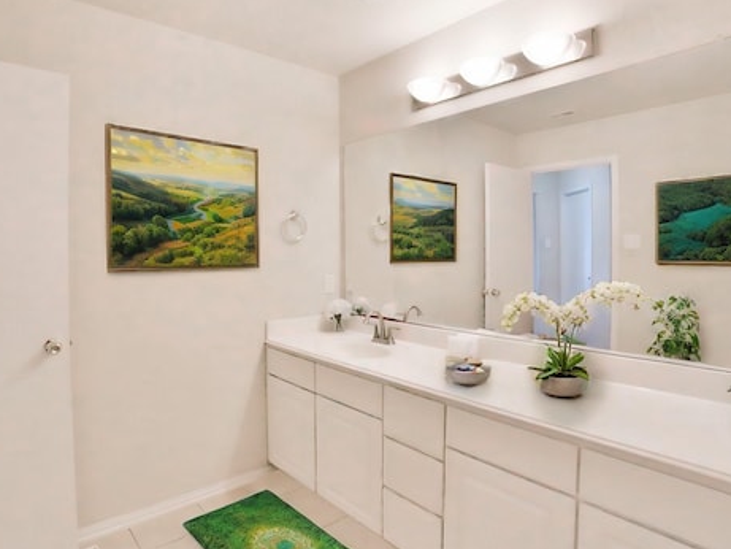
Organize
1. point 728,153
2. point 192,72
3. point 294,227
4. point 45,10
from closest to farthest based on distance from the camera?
point 728,153
point 45,10
point 192,72
point 294,227

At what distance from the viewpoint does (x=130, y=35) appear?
6.71 ft

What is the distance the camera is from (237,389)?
2530 millimetres

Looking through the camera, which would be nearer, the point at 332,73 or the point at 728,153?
the point at 728,153

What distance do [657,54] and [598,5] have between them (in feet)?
1.05

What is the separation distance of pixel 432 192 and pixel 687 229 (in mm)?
1155

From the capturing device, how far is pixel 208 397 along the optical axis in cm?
241

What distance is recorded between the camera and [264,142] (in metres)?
2.54

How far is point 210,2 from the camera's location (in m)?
1.96

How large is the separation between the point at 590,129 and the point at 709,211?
52 cm

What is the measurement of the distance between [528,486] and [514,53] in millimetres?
1741

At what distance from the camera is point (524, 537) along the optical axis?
1517 millimetres

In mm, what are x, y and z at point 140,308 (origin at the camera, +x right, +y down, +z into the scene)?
(-1108, 165, 2144)

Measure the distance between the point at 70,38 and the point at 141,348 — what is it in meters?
1.46

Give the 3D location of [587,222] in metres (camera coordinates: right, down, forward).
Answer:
(0.89, -0.21, 1.88)

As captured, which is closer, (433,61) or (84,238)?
(84,238)

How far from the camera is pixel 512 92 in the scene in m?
2.05

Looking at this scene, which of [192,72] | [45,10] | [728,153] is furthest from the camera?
[192,72]

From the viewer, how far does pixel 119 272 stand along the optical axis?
207 cm

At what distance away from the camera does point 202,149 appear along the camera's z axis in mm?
2287

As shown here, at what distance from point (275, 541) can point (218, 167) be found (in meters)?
1.85

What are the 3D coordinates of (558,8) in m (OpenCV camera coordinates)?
(0.79, -1.09, 1.88)

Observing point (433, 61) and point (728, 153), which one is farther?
point (433, 61)
